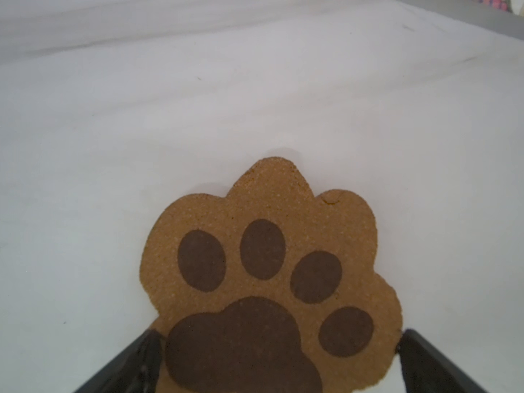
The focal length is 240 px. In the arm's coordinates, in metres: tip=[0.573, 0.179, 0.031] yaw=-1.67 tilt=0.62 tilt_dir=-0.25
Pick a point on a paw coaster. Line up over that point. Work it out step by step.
Paw coaster: at (269, 286)
Where the gripper would land: (274, 344)
Gap right in the picture ≈ -0.003 m
Gap up in the picture ≈ 0.021 m
Picture right, in the arm's axes = (cos(yaw), sin(yaw)) = (cos(-1.67), sin(-1.67)) = (-0.099, -0.995)
Picture up, in the arm's axes = (-sin(yaw), cos(yaw)) = (0.995, -0.099)
Move = gap right × picture right + gap up × picture up = -0.003 × (-0.099, -0.995) + 0.021 × (0.995, -0.099) = (0.021, 0.001) m
Target = tip + move = (0.573, 0.179) + (0.021, 0.001) = (0.594, 0.180) m
Distance to move = √(0.021² + 0.001²) = 0.021 m
Lined up to begin with (within 0.02 m)? 0.021 ≥ 0.02, so no
